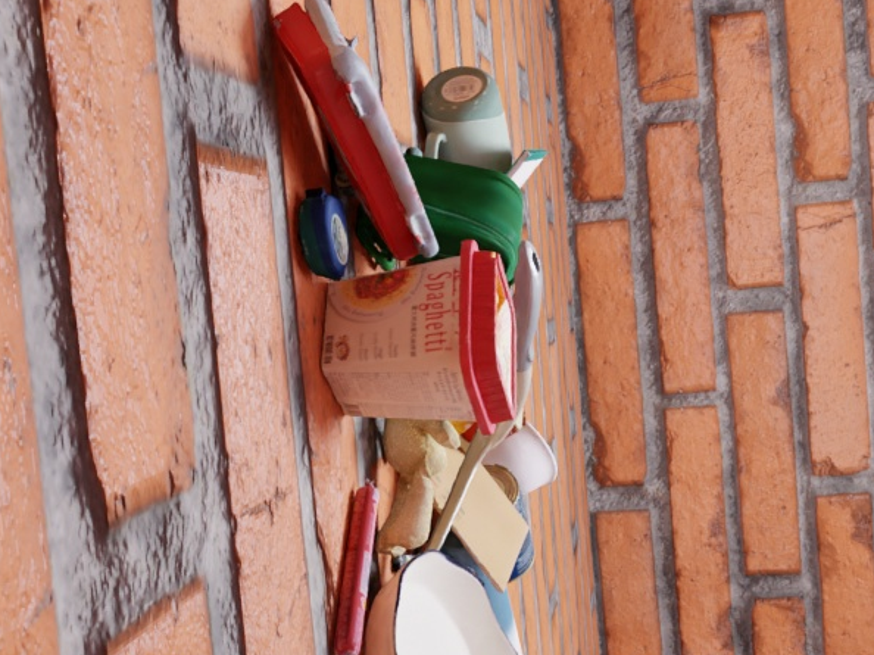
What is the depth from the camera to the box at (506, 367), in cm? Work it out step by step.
Opposite edges: (511, 293), (461, 437)
True span across the view ≈ 14.9 cm
Span in pixels = √((511 − 461)² + (437 − 293)²) = 152 px
Focal length ≈ 1350 px
Depth = focal length × true span / span in pixels = 1350 × 14.9 / 152 = 132.3 cm
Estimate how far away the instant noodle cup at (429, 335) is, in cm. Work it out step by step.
Opposite edges: (322, 336), (516, 336)
True span across the view ≈ 13.7 cm
Span in pixels = 516 − 322 = 194 px
Depth = focal length × true span / span in pixels = 1350 × 13.7 / 194 = 95.3 cm
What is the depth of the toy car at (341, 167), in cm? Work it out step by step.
Opposite edges: (337, 75), (347, 202)
True span across the view ≈ 9.3 cm
Span in pixels = √((347 − 337)² + (202 − 75)²) = 127 px
Depth = focal length × true span / span in pixels = 1350 × 9.3 / 127 = 98.9 cm
